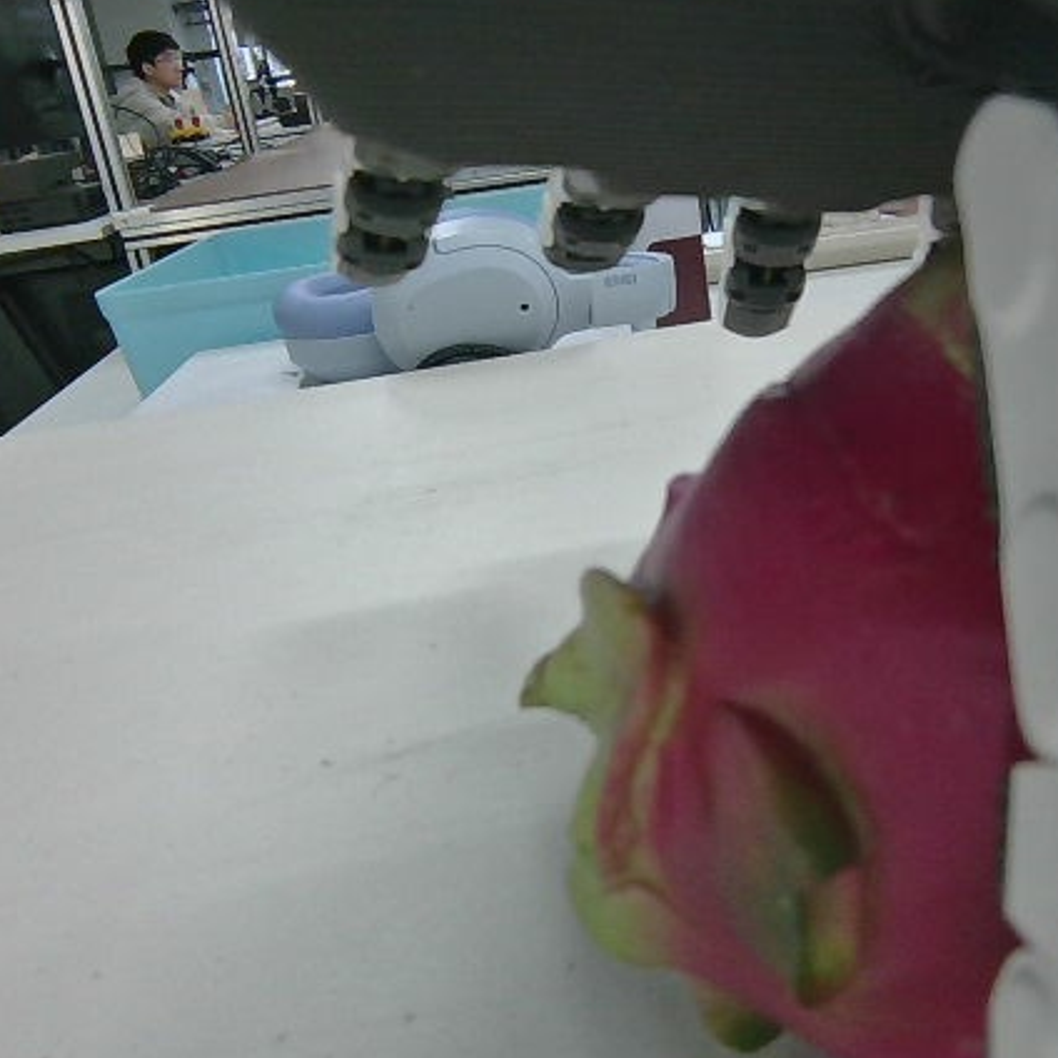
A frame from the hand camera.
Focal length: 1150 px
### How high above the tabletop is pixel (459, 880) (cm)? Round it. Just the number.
0

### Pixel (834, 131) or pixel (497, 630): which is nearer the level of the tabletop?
pixel (497, 630)

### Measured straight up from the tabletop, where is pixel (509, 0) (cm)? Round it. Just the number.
14

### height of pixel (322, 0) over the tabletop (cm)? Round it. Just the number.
14

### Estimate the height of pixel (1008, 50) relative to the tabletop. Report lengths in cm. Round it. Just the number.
13

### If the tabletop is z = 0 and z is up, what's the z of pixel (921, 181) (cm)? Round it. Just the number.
12

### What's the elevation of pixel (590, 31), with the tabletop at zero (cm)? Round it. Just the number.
14

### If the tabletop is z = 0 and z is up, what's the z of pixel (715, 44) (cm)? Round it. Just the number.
13

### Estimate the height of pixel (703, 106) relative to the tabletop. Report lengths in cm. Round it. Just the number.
13

